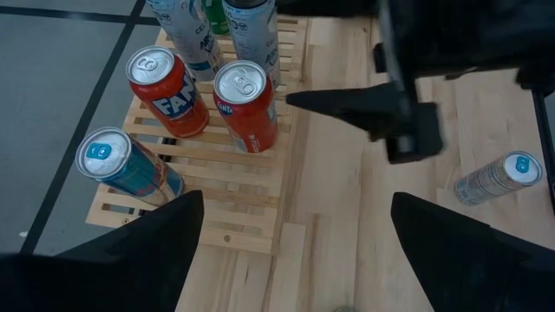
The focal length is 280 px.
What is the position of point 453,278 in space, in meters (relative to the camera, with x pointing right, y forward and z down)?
(0.048, 0.077, 0.033)

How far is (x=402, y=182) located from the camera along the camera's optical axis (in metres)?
0.53

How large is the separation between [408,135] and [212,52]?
30.5 cm

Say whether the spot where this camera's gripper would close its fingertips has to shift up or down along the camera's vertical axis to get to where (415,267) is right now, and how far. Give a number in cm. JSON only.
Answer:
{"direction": "down", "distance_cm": 1.7}

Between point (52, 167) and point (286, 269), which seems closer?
point (286, 269)

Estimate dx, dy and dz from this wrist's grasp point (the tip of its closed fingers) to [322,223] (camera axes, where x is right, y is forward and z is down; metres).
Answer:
(0.068, 0.403, 0.098)

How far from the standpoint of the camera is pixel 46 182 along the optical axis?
1.53 meters

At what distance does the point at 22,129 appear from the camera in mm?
1670

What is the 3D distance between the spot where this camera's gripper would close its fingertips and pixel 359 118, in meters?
0.12

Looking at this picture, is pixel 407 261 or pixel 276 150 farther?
pixel 407 261

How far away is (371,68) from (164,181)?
0.52 metres

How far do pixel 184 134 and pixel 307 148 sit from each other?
262 millimetres

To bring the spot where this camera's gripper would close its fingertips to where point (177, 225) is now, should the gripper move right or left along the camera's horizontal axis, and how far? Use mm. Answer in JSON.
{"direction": "left", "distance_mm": 40}

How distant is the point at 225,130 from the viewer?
409 millimetres

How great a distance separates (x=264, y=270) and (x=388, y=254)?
21.7 centimetres

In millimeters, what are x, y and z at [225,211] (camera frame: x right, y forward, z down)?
(-70, 361, 68)

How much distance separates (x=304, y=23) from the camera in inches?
18.68

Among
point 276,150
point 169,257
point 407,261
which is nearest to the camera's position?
point 169,257

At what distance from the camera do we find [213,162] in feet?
1.28

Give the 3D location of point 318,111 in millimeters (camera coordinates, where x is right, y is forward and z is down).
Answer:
(29, 205, -35)

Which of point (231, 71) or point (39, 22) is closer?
point (231, 71)

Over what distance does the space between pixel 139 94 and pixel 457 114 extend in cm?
58.7

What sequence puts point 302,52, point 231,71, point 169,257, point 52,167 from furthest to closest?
point 52,167 → point 302,52 → point 231,71 → point 169,257

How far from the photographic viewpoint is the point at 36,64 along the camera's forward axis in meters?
1.86

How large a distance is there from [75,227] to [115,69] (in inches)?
39.49

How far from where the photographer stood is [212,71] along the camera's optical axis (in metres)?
0.42

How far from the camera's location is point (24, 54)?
6.237 feet
